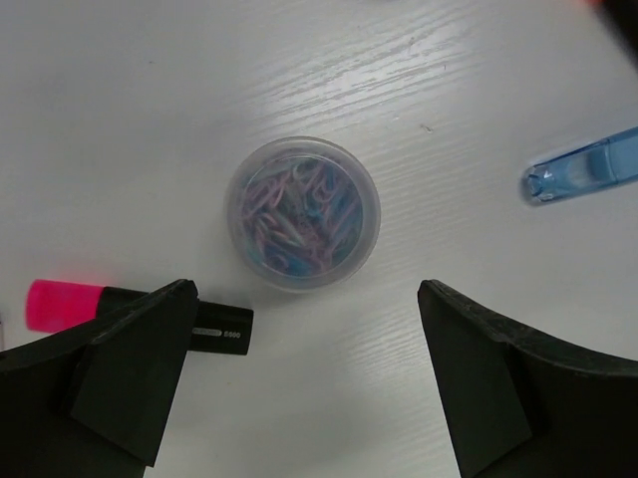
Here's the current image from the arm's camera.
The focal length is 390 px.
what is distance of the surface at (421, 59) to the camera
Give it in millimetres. 193 millimetres
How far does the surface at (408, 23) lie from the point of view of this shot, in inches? 7.5 inches
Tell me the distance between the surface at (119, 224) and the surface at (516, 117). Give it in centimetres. 20.9 centimetres
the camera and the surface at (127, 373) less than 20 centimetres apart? yes
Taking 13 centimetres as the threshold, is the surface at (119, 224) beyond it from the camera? yes
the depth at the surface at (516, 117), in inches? 7.8 inches
